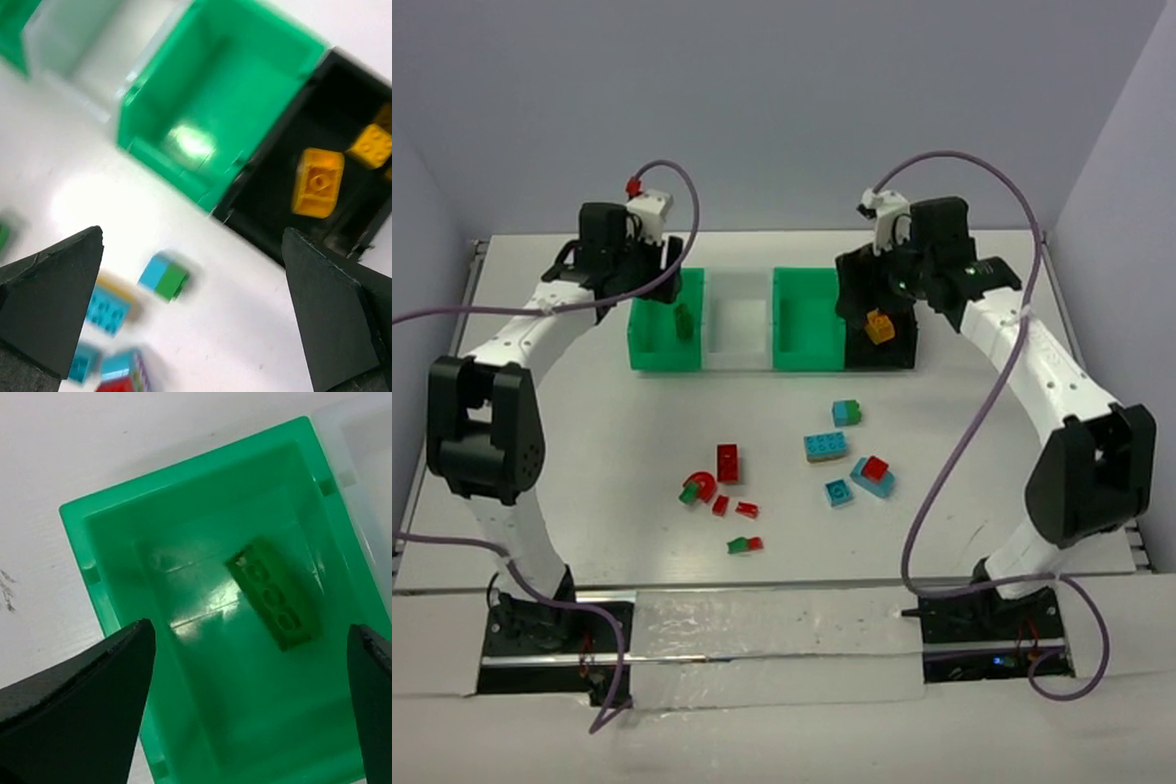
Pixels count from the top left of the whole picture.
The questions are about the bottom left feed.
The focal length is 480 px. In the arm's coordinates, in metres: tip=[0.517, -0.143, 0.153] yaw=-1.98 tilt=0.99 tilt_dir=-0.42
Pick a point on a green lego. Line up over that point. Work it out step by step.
Green lego: at (276, 598)
Where the gripper would land: (257, 630)
Error right in the picture ≈ 0.011 m
Error up in the picture ≈ 0.018 m
Picture right, in the arm's axes = (cos(yaw), sin(yaw)) = (cos(-1.98), sin(-1.98)) = (-0.398, -0.917)
Picture up, in the arm's axes = (-sin(yaw), cos(yaw)) = (0.917, -0.398)
Move = error right × picture right + error up × picture up = 0.011 × (-0.398, -0.917) + 0.018 × (0.917, -0.398) = (0.012, -0.017) m
New position = tip + move = (0.517, -0.143) + (0.012, -0.017) = (0.529, -0.160) m
Length of the move = √(0.012² + (-0.017)²) = 0.021 m
Lined up before moving (within 0.02 m)? 0.021 ≥ 0.02, so no
